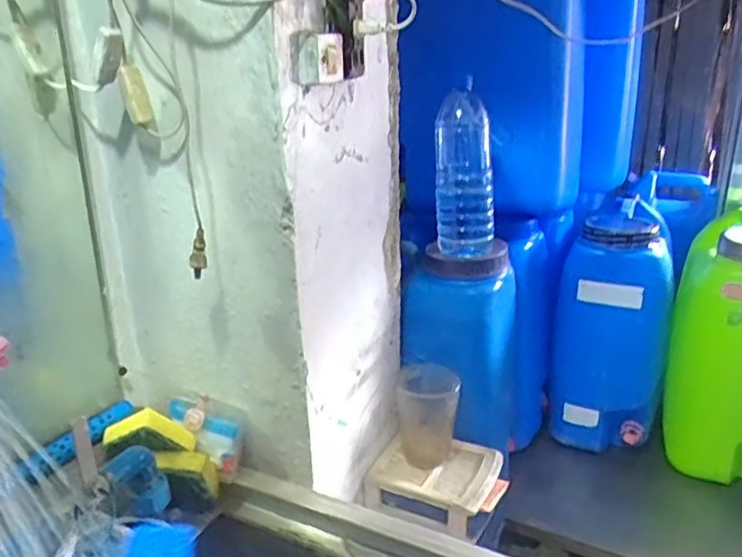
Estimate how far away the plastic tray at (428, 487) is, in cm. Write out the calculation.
Edge pixels: (374, 461), (486, 499)
Real size ≈ 17.2 cm
Apparent size = sqrt((486 - 374)^2 + (499 - 461)^2) = 118 px
Focal length ≈ 630 px
Distance = focal length * real size / apparent size = 630 * 17.2 / 118 = 91.8 cm
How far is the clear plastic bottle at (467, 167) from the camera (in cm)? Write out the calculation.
Edge pixels: (467, 77), (476, 255)
Real size ≈ 25.0 cm
Apparent size = sqrt((476 - 467)^2 + (255 - 77)^2) = 178 px
Distance = focal length * real size / apparent size = 630 * 25.0 / 178 = 88.5 cm
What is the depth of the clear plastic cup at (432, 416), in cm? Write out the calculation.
Edge pixels: (428, 363), (428, 470)
Real size ≈ 15.4 cm
Apparent size = 470 - 363 = 107 px
Distance = focal length * real size / apparent size = 630 * 15.4 / 107 = 90.7 cm
